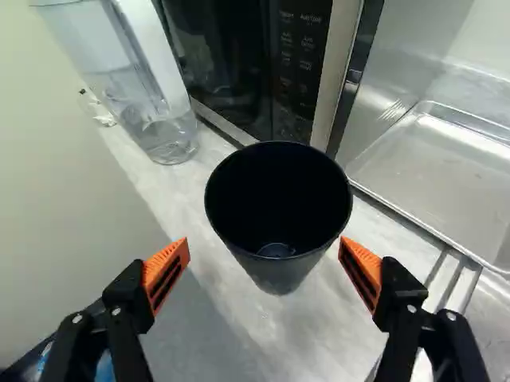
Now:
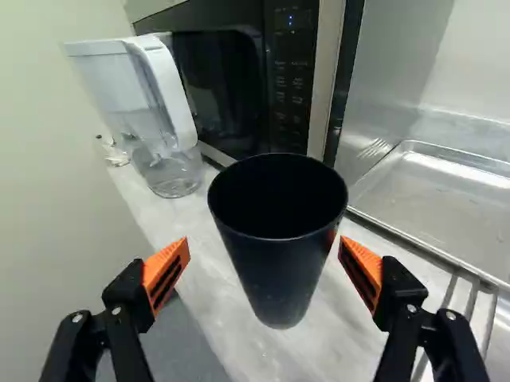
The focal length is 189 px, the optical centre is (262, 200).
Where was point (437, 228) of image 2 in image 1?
[437, 204]
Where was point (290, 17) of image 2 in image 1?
out of view
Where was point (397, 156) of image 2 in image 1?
[411, 119]
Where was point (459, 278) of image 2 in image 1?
[448, 256]
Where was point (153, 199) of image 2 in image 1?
[150, 165]
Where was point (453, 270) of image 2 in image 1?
[444, 247]
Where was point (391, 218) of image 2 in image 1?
[393, 192]
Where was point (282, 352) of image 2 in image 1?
[279, 315]
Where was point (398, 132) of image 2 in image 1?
[418, 91]
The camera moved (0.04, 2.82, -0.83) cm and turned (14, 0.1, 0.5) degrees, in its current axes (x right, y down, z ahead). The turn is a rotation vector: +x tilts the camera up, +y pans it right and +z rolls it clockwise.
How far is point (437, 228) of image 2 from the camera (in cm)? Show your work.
Same point in image 1: (437, 204)
Lens distortion: small
Without the rotation = (437, 204) rotated by (-14, -0.1, -0.5) degrees = (443, 250)
Parallax in y = 250 - 228 = 22 px
Pixels from centre = 250 - 200 = 50 px
Depth = (focal length × move down - pixels from centre × move ahead) / parallax = (189 × 2.82 - 50 × (-0.83)) / 22 = (532.98 - (-41.5)) / 22 = 574.48 / 22 = 26.1 cm
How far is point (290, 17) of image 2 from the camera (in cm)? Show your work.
Same point in image 1: out of view, so can't triangulate
Depth ≈ 16.3 cm
